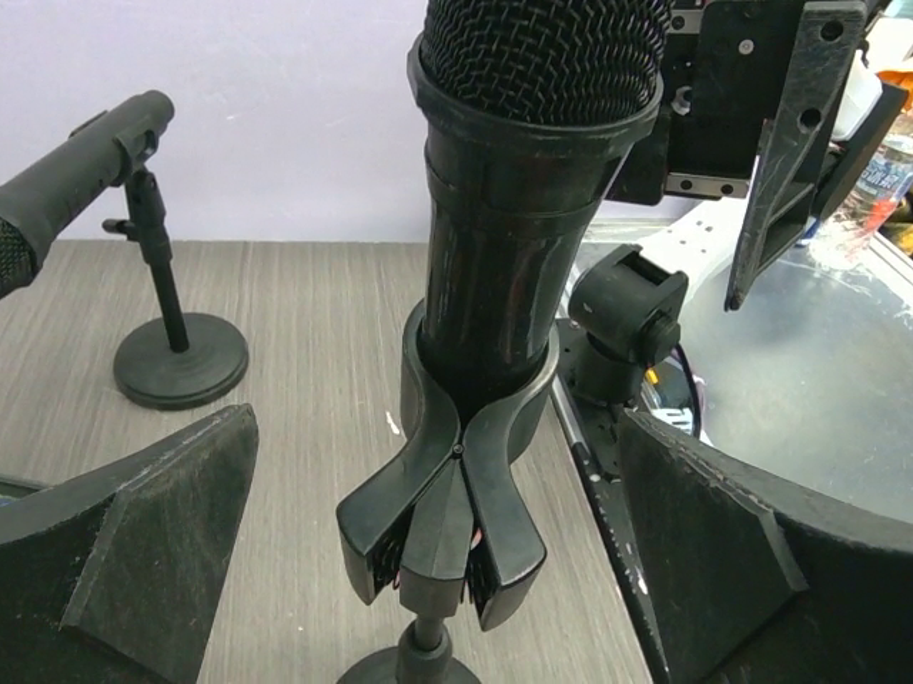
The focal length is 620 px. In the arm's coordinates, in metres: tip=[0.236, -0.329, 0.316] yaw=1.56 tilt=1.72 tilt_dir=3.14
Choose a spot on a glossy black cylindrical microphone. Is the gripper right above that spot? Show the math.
Glossy black cylindrical microphone: at (531, 70)
Spot straight below the gripper: (429, 453)
Error right in the image ≈ 0.013 m
Error up in the image ≈ 0.011 m
Image right, in the arm's axes = (cos(yaw), sin(yaw)) = (cos(1.56), sin(1.56)) = (0.011, 1.000)
Image up, in the arm's axes = (-sin(yaw), cos(yaw)) = (-1.000, 0.011)
Move = error right × image right + error up × image up = 0.013 × (0.011, 1.000) + 0.011 × (-1.000, 0.011) = (-0.011, 0.013) m
Goal = tip + move = (0.236, -0.329) + (-0.011, 0.013) = (0.225, -0.316) m
Distance to move = √((-0.011)² + 0.013²) = 0.017 m
Lined up (within 0.02 m)? 0.017 < 0.02, so yes
